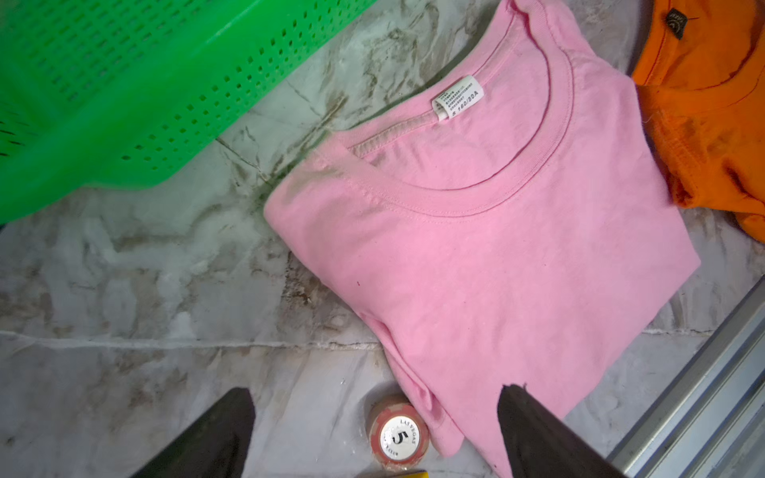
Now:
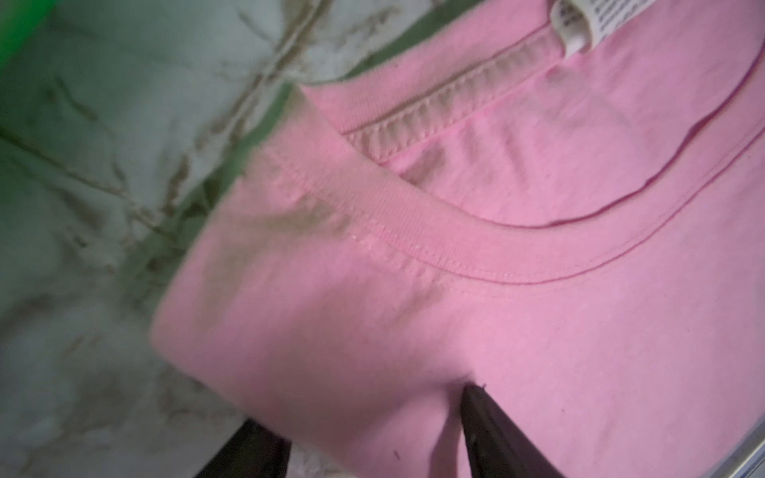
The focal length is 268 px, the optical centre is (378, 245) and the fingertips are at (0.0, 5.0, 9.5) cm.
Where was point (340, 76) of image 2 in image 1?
[346, 128]
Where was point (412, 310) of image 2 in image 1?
[368, 213]
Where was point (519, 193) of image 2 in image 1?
[421, 172]
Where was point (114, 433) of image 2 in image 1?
[227, 275]
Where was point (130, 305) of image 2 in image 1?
[249, 213]
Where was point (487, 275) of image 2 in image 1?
[405, 205]
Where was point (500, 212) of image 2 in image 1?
[412, 180]
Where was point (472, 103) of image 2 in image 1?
[396, 135]
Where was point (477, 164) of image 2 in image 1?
[400, 158]
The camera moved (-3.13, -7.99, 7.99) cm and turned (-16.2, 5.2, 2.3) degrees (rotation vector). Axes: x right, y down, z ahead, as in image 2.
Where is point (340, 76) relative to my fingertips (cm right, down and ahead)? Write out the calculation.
Match in image 1: (346, 128)
Lens distortion: small, but non-square pixels can throw off triangulation
Depth ~ 7.7 cm
Right of the camera ~ -1.1 cm
Down from the camera ~ -4.6 cm
From the fingertips = (right, down, depth) - fingertips = (-1.1, -4.6, 7.7) - (0.0, 5.0, 9.5) = (-1.1, -9.6, -1.8) cm
Between the fingers? no
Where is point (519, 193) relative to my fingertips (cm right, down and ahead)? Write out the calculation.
Match in image 1: (421, 172)
Lens distortion: small
Without the rotation = (421, 172) rotated by (16.2, -5.2, -2.3) degrees = (395, 81)
Parallax in x = 395 - 519 = -124 px
Pixels from centre = 395 - 378 = 17 px
Depth = (focal length * move right - pixels from centre * move ahead) / parallax = (268 * (-3.13) - 17 * 7.99) / (-124) = (-838.84 - 135.83) / (-124) = -974.67 / (-124) = 7.9 cm
Right of the camera = (x - centre x) * depth / focal length = (519 - 378) * 7.9 / 268 = 4.2 cm
Down from the camera = (y - centre y) * depth / focal length = (193 - 245) * 7.9 / 268 = -1.5 cm
From the fingertips = (right, down, depth) - fingertips = (4.2, -1.5, 7.9) - (0.0, 5.0, 9.5) = (4.2, -6.5, -1.6) cm
Between the fingers? no
